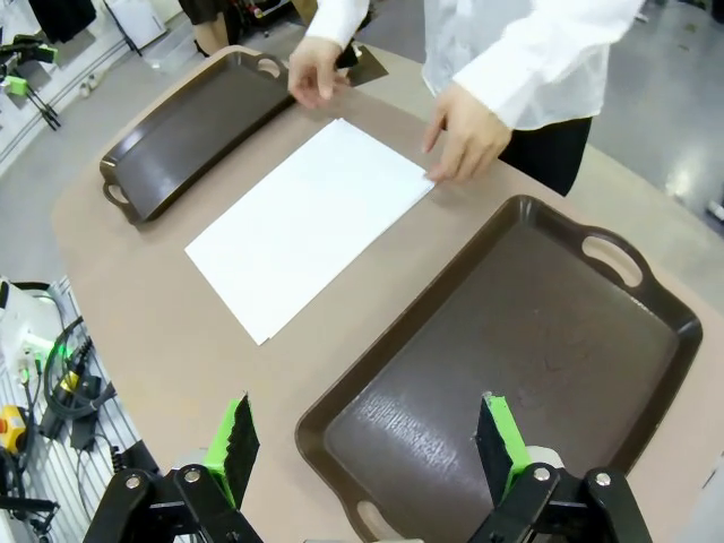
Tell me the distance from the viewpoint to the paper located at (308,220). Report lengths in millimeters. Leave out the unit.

540

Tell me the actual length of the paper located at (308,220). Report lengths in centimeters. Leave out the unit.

31

